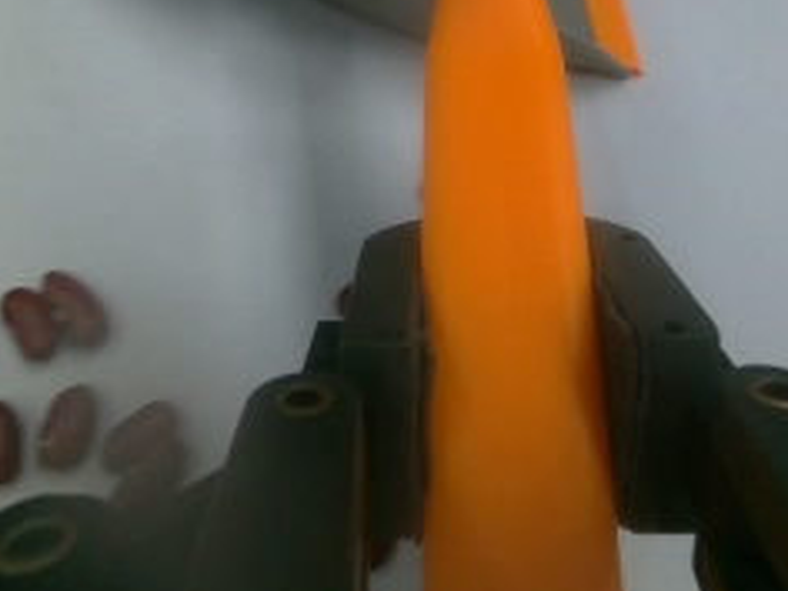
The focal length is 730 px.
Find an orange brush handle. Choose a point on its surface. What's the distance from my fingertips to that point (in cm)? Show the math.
Where the fingertips would meet: at (493, 281), depth ~ 11.2 cm
Orange brush handle: at (519, 532), depth ~ 7.4 cm
Forward = object depth - fingertip depth = 7.4 - 11.2 = -3.8 cm
Right of the fingertips ~ 0.0 cm
Down from the fingertips ~ 2.3 cm
Total distance = sqrt(forward**2 + right**2 + down**2) = sqrt((-3.8)**2 + 0.0**2 + 2.3**2) = 4.4 cm
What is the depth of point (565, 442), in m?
0.077
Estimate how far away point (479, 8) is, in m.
0.094
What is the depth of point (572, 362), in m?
0.081
